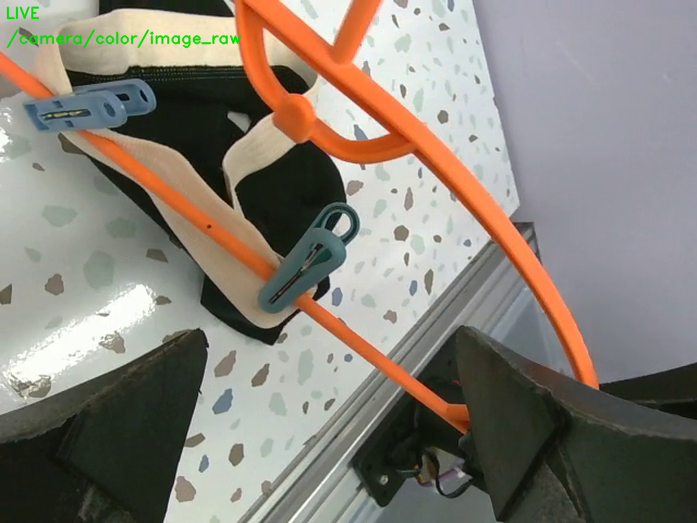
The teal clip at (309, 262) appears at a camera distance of 16.5 centimetres.
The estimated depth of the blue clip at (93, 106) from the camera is 15.2 centimetres.
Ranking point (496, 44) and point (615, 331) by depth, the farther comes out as point (615, 331).
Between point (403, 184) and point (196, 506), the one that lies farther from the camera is point (403, 184).
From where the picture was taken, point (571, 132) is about 48.4 centimetres away.
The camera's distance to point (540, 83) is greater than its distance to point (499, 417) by 36.7 centimetres.
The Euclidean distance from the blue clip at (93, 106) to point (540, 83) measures 46.8 centimetres.
